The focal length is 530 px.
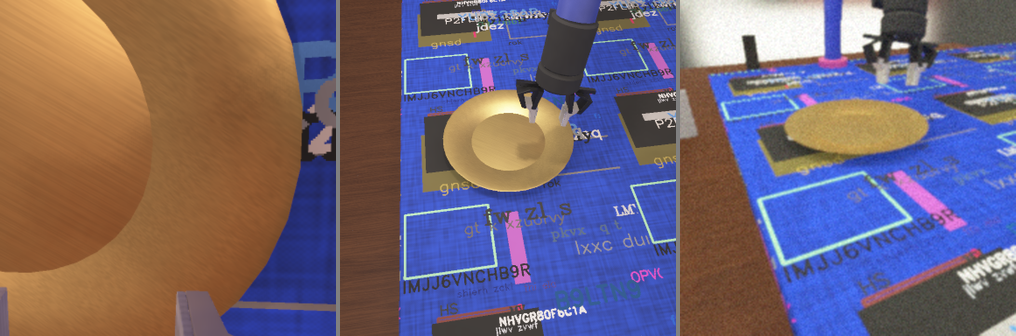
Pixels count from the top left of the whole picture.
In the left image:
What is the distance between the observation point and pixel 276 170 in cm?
17.3

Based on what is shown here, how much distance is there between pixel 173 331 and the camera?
0.212m

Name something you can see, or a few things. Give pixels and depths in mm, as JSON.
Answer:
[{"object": "plate", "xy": [15, 134], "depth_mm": 192}]

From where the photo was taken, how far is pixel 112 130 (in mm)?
186

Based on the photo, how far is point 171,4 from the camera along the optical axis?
157mm

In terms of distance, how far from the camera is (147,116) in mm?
182

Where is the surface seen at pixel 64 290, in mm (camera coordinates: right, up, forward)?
(-44, -52, 221)

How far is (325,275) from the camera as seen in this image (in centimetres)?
21.0

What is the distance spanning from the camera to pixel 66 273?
21.9cm

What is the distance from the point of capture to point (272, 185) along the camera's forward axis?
17.6 centimetres

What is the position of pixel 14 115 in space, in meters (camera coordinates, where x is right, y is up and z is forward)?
(-0.056, 0.019, 0.188)
